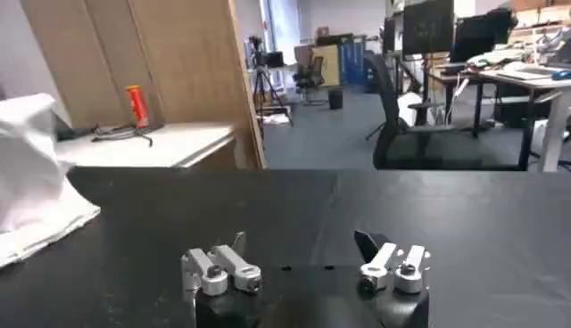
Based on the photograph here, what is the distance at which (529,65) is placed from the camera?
5.546 ft

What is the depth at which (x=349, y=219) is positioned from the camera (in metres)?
0.46

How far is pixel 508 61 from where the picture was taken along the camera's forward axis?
1875mm

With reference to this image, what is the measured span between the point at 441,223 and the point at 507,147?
2.98 metres

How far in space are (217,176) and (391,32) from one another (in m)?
2.99

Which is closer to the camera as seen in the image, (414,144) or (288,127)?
(414,144)

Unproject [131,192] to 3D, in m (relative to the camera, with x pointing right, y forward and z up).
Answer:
(-0.371, 0.685, -0.059)

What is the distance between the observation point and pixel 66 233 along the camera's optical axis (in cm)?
53.0

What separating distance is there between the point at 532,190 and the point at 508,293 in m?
0.26

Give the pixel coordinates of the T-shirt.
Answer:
[35, 169]

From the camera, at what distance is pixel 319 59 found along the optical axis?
6.58 metres

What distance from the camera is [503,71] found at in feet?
5.64

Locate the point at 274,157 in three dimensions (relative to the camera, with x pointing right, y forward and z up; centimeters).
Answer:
(-15.4, 336.5, 11.5)

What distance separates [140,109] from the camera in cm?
150.4

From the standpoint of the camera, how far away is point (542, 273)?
1.042 ft

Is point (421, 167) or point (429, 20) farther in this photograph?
point (429, 20)

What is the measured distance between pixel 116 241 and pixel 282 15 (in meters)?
6.83

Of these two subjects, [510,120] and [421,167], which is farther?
[510,120]
